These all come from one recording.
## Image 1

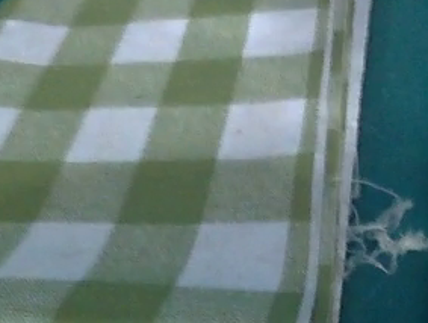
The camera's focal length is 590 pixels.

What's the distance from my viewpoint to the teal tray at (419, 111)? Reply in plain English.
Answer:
About 0.178 metres from the camera.
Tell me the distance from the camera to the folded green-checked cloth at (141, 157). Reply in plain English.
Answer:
Approximately 0.187 metres.
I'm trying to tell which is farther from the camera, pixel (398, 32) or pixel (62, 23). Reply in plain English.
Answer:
Pixel (62, 23), it's more distant.
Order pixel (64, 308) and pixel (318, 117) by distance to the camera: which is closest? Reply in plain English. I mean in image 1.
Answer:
Pixel (64, 308) is nearer.
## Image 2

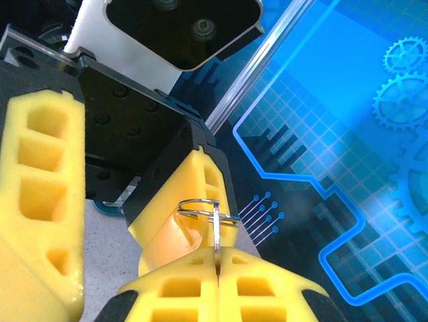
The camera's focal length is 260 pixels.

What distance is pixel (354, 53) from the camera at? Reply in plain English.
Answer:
Approximately 0.645 metres.
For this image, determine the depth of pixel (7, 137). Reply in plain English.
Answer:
I'd say 0.062 metres.
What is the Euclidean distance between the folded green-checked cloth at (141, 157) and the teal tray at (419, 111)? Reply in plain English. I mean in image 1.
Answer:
The distance is about 0.088 metres.
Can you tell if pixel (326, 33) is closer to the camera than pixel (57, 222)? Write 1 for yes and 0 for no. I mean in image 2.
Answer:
0
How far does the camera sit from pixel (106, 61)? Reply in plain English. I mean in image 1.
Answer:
Roughly 0.225 metres from the viewpoint.
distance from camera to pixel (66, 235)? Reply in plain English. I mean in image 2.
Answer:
Estimated at 0.062 metres.
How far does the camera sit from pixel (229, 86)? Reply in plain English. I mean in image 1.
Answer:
0.200 metres or so.
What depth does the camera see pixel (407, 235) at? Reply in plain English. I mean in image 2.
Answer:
I'd say 0.516 metres.
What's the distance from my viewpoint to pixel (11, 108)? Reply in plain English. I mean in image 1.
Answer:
Pixel (11, 108) sits about 0.216 metres away.
